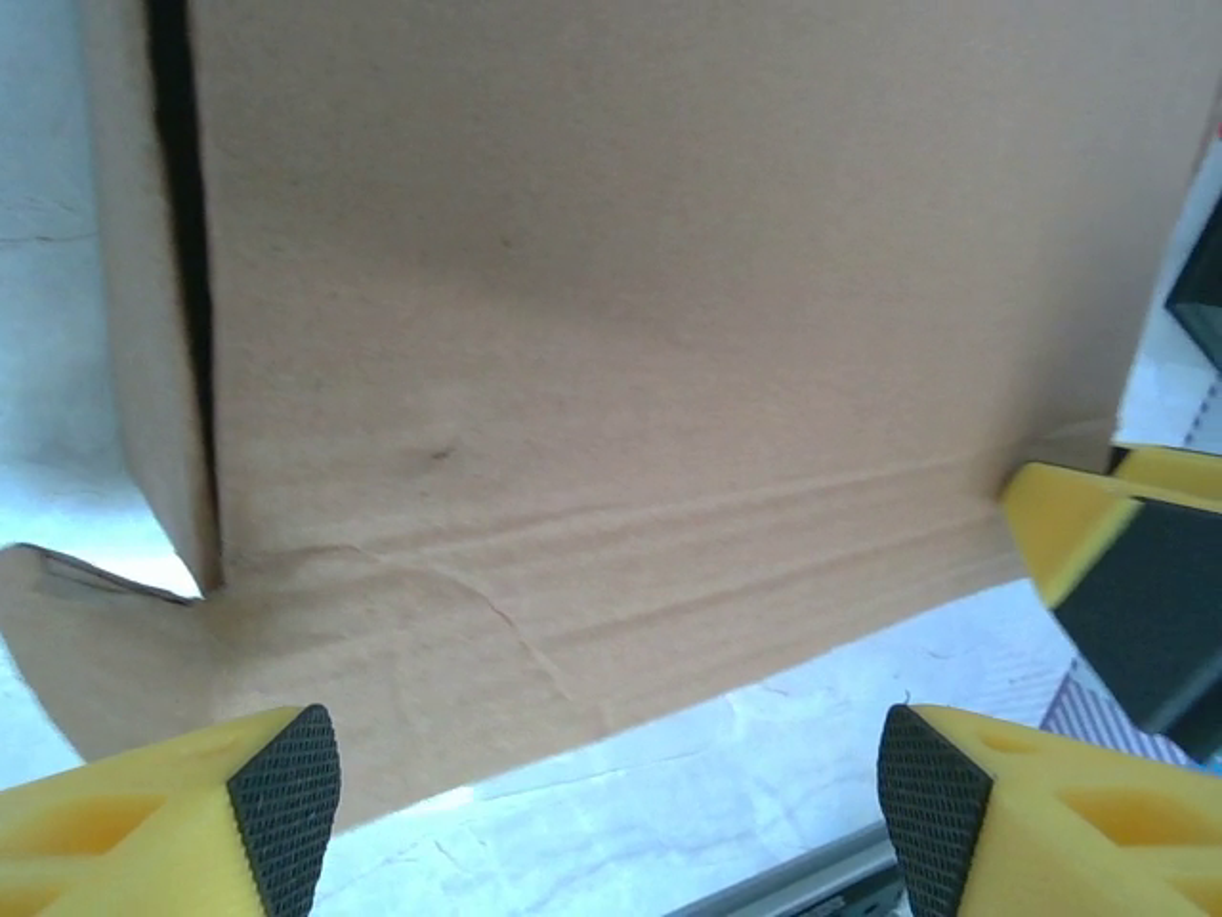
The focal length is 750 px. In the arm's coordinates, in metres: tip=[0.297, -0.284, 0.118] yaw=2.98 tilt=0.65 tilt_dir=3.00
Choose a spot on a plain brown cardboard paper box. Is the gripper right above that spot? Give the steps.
Plain brown cardboard paper box: pixel (652, 333)
Spot straight below the gripper: (454, 593)
Offset right in the picture ≈ 0.043 m
Offset up in the picture ≈ 0.035 m
Picture right, in the arm's axes = (cos(yaw), sin(yaw)) = (cos(2.98), sin(2.98)) = (-0.987, 0.161)
Picture up, in the arm's axes = (-sin(yaw), cos(yaw)) = (-0.161, -0.987)
Move = offset right × picture right + offset up × picture up = 0.043 × (-0.987, 0.161) + 0.035 × (-0.161, -0.987) = (-0.048, -0.028) m
Goal = tip + move = (0.297, -0.284) + (-0.048, -0.028) = (0.249, -0.312) m
Distance to move = √((-0.048)² + (-0.028)²) = 0.056 m
Lined up (within 0.02 m)? 0.056 ≥ 0.02, so no
